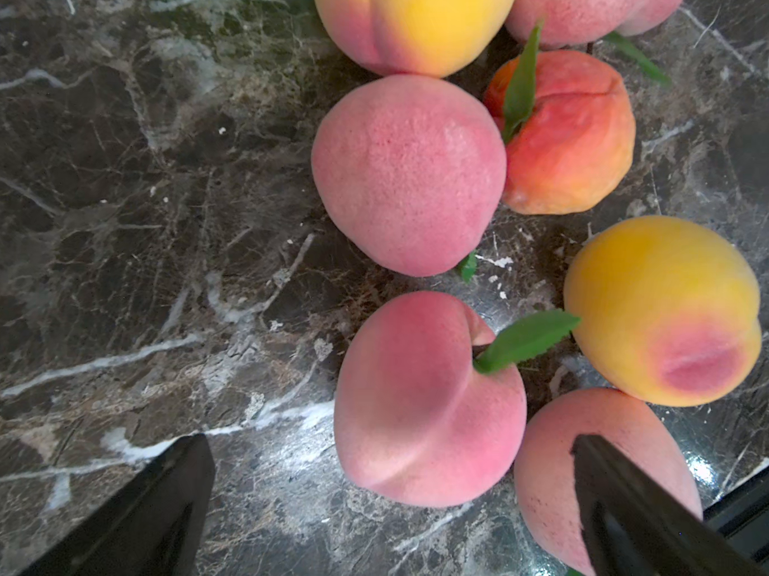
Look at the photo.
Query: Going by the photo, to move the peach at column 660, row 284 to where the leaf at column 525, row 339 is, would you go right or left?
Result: left
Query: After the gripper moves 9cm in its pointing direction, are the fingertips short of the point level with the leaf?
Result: no
